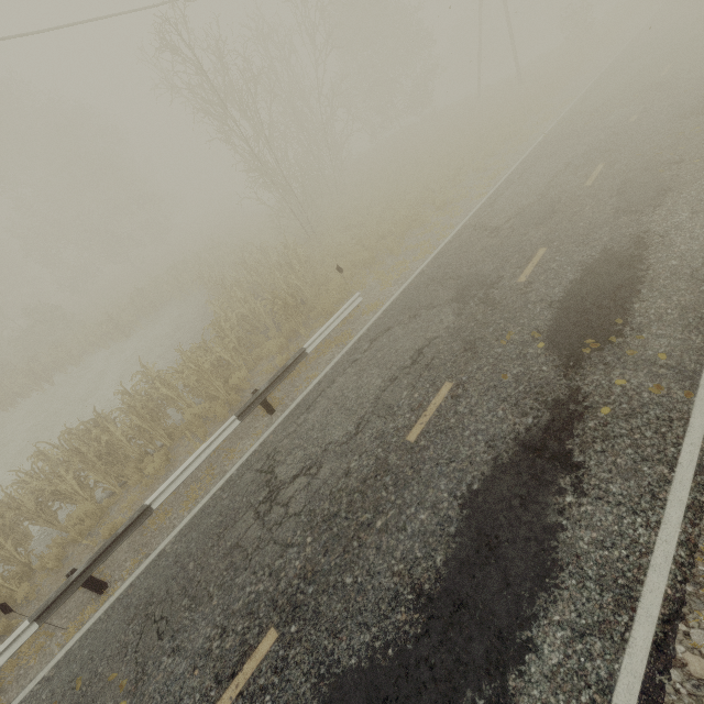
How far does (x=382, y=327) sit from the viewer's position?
10.0 m

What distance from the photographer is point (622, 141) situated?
12.2 metres

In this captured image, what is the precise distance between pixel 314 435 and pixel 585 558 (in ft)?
17.0

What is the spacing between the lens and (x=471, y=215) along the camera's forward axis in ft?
43.3

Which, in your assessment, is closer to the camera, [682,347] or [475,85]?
[682,347]

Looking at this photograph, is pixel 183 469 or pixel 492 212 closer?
pixel 183 469

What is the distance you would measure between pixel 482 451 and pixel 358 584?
2790mm

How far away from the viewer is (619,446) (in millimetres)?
5070

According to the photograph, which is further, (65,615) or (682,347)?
(65,615)

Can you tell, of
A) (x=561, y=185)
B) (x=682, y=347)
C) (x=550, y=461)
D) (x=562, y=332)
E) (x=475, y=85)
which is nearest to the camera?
(x=550, y=461)

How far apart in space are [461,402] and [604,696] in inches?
162

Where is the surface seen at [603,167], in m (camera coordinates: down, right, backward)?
(-5.92, 8.08, -11.31)

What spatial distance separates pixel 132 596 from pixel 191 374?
6127 mm

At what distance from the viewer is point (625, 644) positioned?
12.0ft

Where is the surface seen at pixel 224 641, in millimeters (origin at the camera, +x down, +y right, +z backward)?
(4358, -1910, -5293)

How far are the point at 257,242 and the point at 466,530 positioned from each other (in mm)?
23572

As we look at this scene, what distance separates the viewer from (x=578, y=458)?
5168 millimetres

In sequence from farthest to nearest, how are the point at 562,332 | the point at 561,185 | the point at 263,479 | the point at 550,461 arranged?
the point at 561,185 → the point at 263,479 → the point at 562,332 → the point at 550,461
